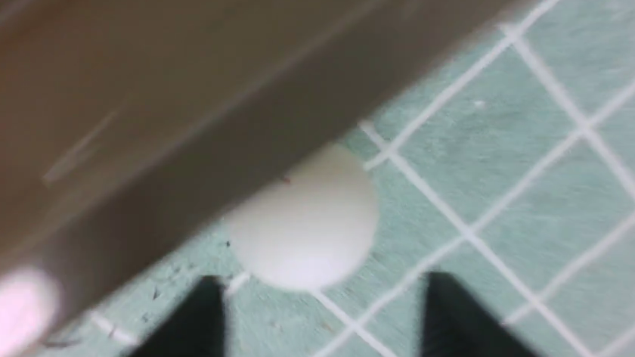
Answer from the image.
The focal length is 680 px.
Would you mind estimating how wide the white ball near (x=303, y=225) is?
It measures about 3.7 cm.
